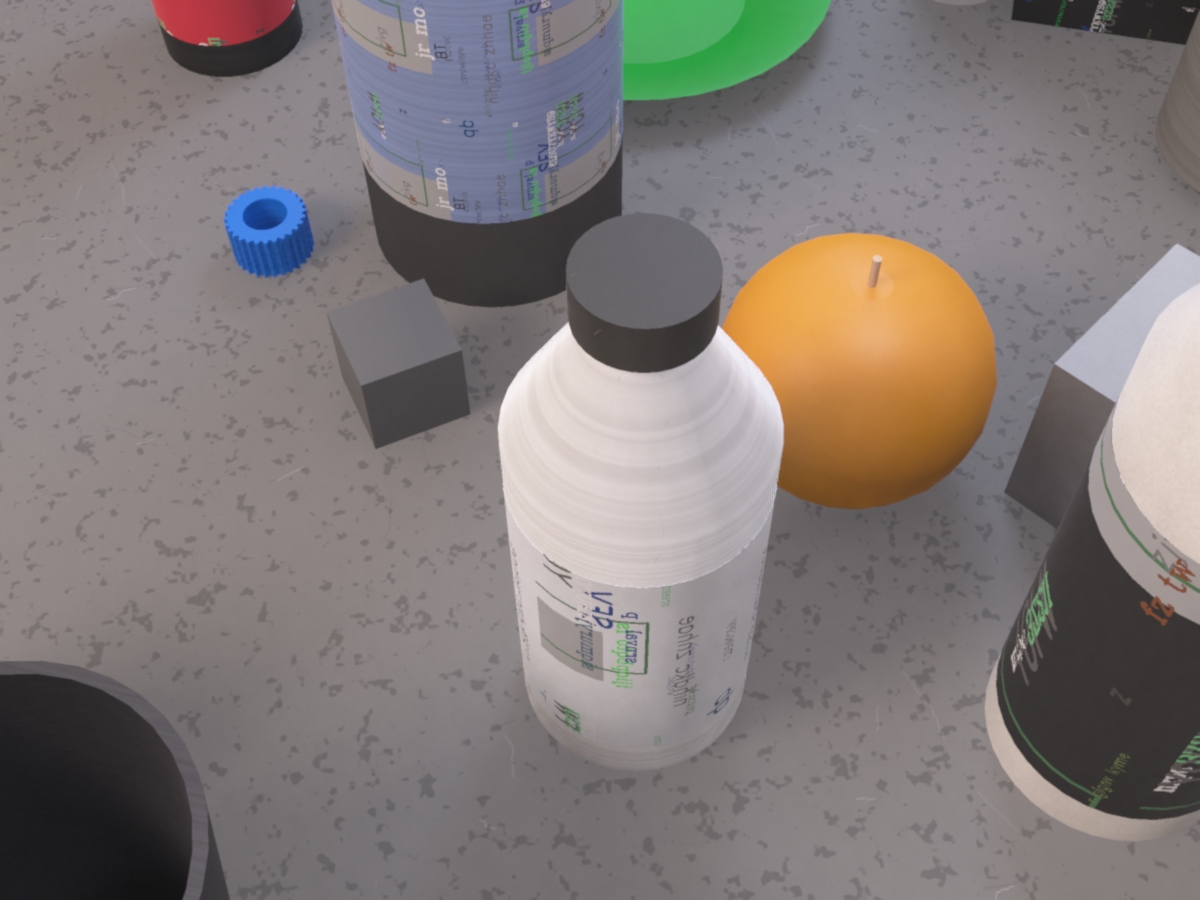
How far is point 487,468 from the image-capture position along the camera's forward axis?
1.471 feet

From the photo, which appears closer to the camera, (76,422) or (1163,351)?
(1163,351)

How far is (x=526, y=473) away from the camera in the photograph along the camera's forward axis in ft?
0.993

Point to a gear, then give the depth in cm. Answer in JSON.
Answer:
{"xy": [269, 231], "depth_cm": 48.6}

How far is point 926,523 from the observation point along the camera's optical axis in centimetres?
43.5

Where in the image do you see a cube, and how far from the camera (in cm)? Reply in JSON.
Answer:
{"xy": [400, 362], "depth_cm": 43.2}

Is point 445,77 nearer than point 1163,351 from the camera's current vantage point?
No

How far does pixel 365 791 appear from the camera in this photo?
0.387 meters

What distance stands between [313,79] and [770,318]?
250 mm

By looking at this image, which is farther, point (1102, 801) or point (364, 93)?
point (364, 93)

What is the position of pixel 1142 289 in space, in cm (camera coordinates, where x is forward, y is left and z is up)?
(40.6, -15.3, 4.5)

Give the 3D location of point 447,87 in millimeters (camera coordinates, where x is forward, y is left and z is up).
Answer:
(411, 44, 104)

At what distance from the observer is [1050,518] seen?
0.433 meters

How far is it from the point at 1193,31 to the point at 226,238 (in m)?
0.343

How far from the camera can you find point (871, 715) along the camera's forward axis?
15.68 inches

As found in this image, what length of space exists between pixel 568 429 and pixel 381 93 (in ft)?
0.581

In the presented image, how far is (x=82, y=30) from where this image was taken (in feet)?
1.888

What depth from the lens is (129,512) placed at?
1.443 feet

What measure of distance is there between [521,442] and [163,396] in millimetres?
206
